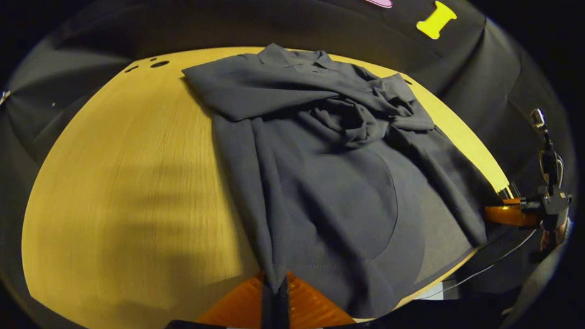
Input: Nearer to camera: pixel (x=416, y=100), or pixel (x=199, y=301)?
Output: Pixel (x=199, y=301) is in front.
Input: Let me know the depth of pixel (x=390, y=308).
Output: It's about 11.0cm away.
Input: Looking at this photo, what's the depth of pixel (x=298, y=190)?
Output: Estimated at 18.5cm.
Input: Where along the depth axis is pixel (x=276, y=225), counting from the camera?
Output: I'd say 15.1cm.
Input: Pixel (x=390, y=308) and pixel (x=322, y=152): distance?
Output: About 19.4cm.
Input: Looking at this photo, what's the depth of pixel (x=322, y=152)?
Output: Somewhere near 22.8cm.
Input: How far from the camera would you say pixel (x=181, y=217) is?
Output: Maybe 14.9cm.
